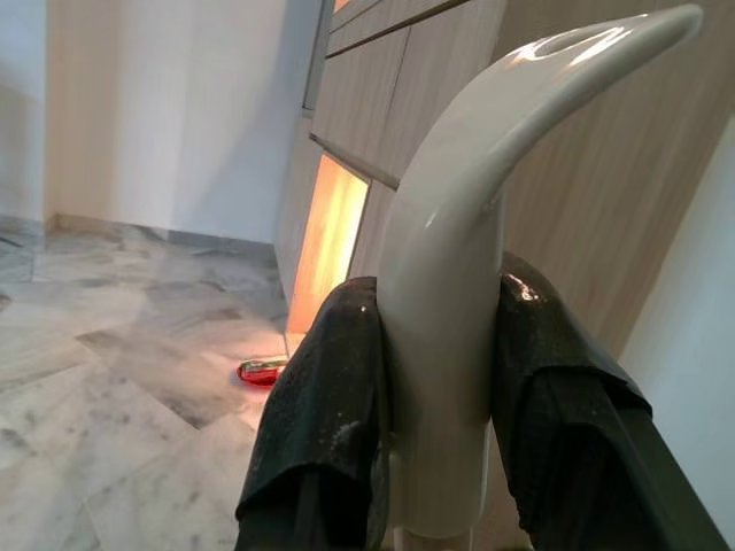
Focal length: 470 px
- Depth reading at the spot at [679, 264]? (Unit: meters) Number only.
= 0.794
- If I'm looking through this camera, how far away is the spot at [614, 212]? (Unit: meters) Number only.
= 0.734
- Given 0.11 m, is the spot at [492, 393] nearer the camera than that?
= Yes.
